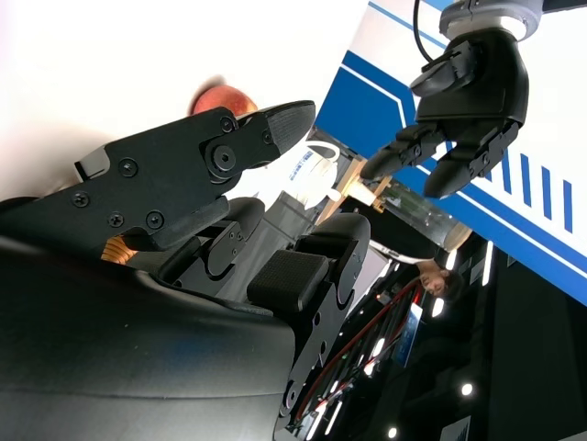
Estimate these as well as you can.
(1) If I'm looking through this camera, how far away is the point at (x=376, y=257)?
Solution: 1564 millimetres
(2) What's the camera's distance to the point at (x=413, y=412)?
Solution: 3110 millimetres
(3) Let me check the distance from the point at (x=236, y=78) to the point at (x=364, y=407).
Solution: 4083 millimetres
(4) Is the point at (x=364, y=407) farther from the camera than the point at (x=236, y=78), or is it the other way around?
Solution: the point at (x=364, y=407)
